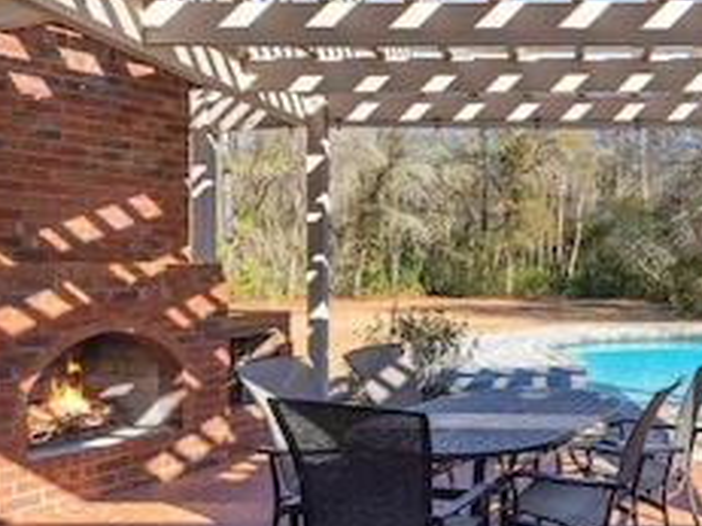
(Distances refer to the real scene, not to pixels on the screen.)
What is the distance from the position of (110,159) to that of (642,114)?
3.96 meters

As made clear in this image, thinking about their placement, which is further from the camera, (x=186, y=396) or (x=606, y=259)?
(x=606, y=259)

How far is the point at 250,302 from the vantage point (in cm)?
1998

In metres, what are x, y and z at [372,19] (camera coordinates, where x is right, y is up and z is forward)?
(0.15, 1.34, 5.05)

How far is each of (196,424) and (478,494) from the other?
3494 millimetres

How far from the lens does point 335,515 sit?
3.33 metres

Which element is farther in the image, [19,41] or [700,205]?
[700,205]

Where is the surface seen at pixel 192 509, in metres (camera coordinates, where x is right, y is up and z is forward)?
(-0.85, -1.45, 5.68)

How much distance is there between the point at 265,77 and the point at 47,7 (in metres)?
2.22

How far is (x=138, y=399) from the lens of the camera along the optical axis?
670 centimetres

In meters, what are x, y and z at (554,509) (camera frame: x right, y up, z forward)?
(0.89, -1.08, 3.81)

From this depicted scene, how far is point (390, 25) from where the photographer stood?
5.00m

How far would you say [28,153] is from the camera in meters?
5.81

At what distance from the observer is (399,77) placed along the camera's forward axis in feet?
20.9

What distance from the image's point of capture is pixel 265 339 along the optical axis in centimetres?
786

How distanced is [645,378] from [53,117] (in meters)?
8.95

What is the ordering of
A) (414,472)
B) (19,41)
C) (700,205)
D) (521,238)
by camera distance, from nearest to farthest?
(414,472) → (19,41) → (700,205) → (521,238)

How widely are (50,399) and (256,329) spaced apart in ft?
4.76

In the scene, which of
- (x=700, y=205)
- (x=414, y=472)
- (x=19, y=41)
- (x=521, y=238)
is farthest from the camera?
(x=521, y=238)

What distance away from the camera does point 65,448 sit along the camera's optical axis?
19.7 feet

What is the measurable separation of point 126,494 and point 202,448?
68cm

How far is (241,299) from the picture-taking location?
1974 centimetres
